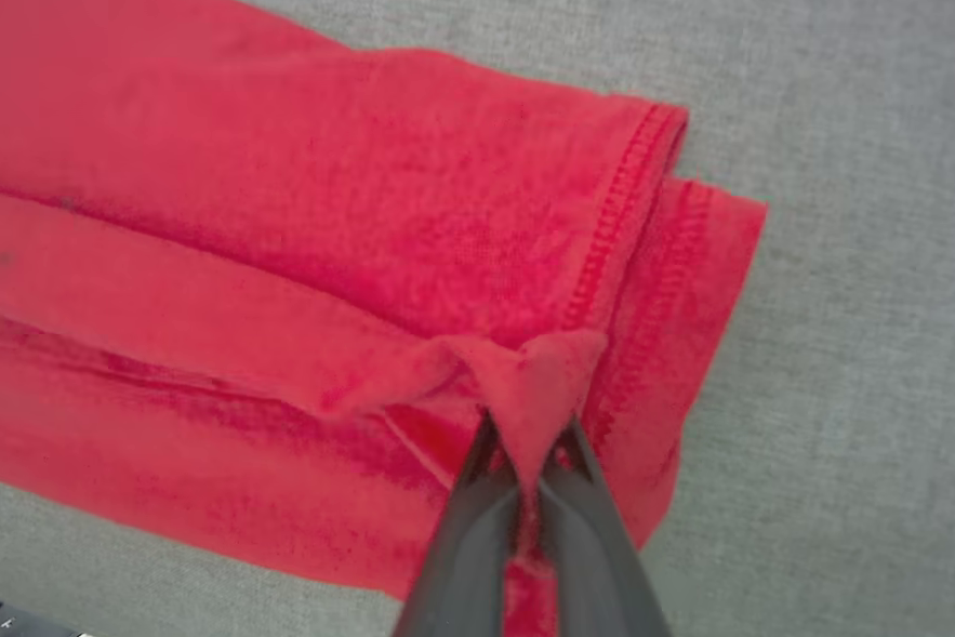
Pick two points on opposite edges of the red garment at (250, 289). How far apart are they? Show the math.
Physical span: about 14.0 cm
Edges: (188, 541), (315, 33)
Span in pixels = sqrt((315 - 188)^2 + (541 - 33)^2) = 524 px
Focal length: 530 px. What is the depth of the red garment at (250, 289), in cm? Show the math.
Distance = focal length * physical span / span in pixels = 530 * 14.0 / 524 = 14.2 cm
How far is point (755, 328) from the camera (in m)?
0.129
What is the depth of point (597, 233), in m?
0.119
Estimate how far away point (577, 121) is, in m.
0.124
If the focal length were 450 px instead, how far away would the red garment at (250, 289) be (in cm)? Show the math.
Distance = focal length * physical span / span in pixels = 450 * 14.0 / 524 = 12.0 cm
